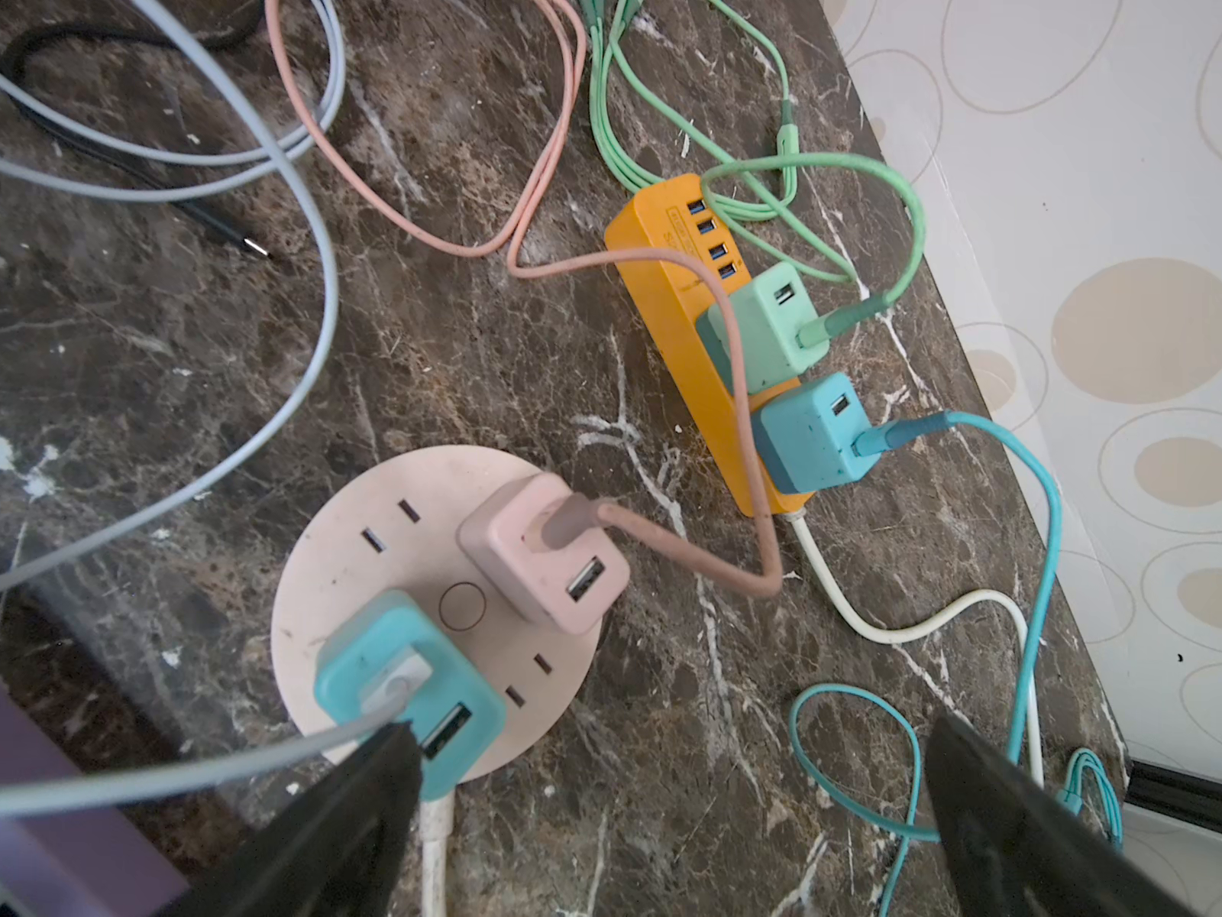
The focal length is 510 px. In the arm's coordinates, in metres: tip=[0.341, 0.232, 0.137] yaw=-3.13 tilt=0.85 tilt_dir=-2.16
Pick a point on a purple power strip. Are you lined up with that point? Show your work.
Purple power strip: pixel (74, 864)
Going straight down, the gripper lands at: (513, 665)
Error right in the image ~ -0.097 m
Error up in the image ~ -0.031 m
Image right, in the arm's axes = (cos(yaw), sin(yaw)) = (cos(-3.13), sin(-3.13)) = (-1.000, -0.012)
Image up, in the arm's axes = (-sin(yaw), cos(yaw)) = (0.012, -1.000)
Move = error right * image right + error up * image up = -0.097 * (-1.000, -0.012) + (-0.031) * (0.012, -1.000) = (0.097, 0.032) m
Target = tip + move = (0.341, 0.232) + (0.097, 0.032) = (0.438, 0.264) m
Length of the move = sqrt(0.097**2 + 0.032**2) = 0.102 m
Lined up (within 0.02 m)? 0.102 >= 0.02, so no
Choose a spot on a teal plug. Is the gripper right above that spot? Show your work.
Teal plug: pixel (813, 422)
Going straight down, the gripper lands at: (513, 665)
Error right in the image ~ 0.104 m
Error up in the image ~ 0.084 m
Image right, in the arm's axes = (cos(yaw), sin(yaw)) = (cos(-3.13), sin(-3.13)) = (-1.000, -0.012)
Image up, in the arm's axes = (-sin(yaw), cos(yaw)) = (0.012, -1.000)
Move = error right * image right + error up * image up = 0.104 * (-1.000, -0.012) + 0.084 * (0.012, -1.000) = (-0.103, -0.085) m
Target = tip + move = (0.341, 0.232) + (-0.103, -0.085) = (0.238, 0.147) m
Length of the move = sqrt((-0.103)**2 + (-0.085)**2) = 0.134 m
Lined up (within 0.02 m)? 0.134 >= 0.02, so no
